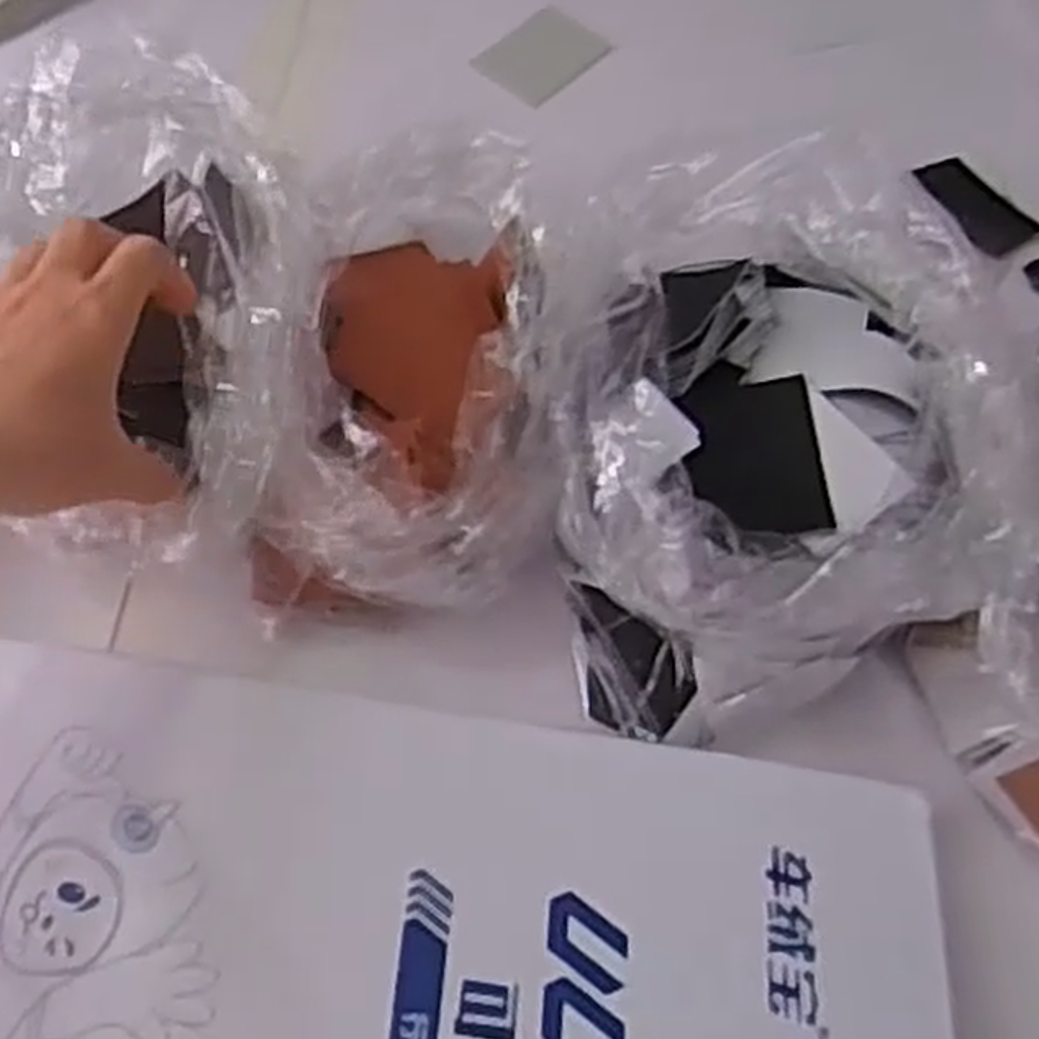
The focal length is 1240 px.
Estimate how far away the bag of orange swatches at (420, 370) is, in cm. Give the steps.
Opposite edges: (410, 134), (407, 609)
Real span: about 19.8 cm
Span in the image = sqrt((410 - 407)^2 + (609 - 134)^2) = 475 px
Depth = focal length * real span / span in the image = 1240 * 19.8 / 475 = 51.7 cm
